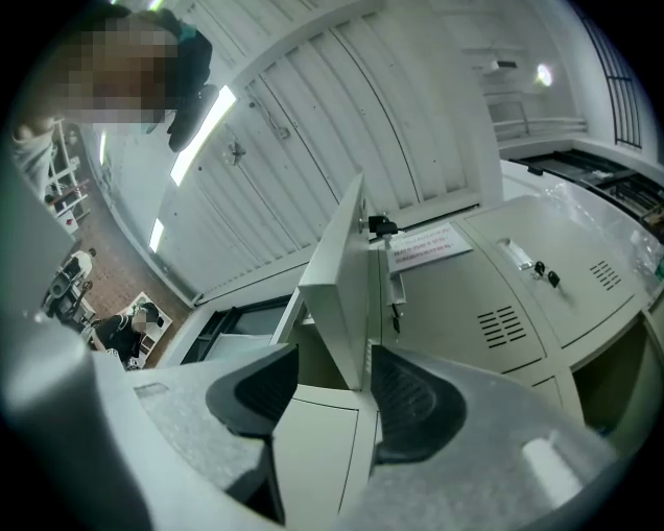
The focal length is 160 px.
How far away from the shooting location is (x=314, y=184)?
1445mm

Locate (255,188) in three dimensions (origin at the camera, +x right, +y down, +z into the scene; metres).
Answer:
(-0.849, -0.858, 1.559)

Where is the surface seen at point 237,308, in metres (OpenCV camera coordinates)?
(-1.876, 0.843, 2.812)

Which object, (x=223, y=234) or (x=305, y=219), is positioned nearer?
(x=305, y=219)

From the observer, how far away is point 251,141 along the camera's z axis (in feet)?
4.064

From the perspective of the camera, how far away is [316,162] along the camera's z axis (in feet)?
4.286

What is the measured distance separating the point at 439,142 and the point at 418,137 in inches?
7.30

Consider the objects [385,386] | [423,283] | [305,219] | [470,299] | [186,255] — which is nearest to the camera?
[385,386]

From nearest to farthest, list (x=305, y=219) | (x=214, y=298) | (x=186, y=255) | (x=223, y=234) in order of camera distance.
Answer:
(x=305, y=219) → (x=223, y=234) → (x=186, y=255) → (x=214, y=298)

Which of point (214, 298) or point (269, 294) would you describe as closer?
point (269, 294)

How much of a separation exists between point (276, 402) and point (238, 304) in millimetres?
3294

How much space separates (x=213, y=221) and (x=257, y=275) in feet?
3.406

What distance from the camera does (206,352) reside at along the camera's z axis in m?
2.071

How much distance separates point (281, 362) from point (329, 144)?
62.01 inches

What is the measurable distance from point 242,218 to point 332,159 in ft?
4.346

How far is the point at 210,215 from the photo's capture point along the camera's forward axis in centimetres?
187.3

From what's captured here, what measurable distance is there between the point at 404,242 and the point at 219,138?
2050mm

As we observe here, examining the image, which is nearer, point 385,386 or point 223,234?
point 385,386

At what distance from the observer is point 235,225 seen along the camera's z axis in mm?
1931

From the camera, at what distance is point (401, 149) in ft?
3.609

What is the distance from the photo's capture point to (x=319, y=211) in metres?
1.622

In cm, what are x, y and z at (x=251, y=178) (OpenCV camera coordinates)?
(-87.9, -94.5, 149.5)

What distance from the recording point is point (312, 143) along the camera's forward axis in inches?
47.29
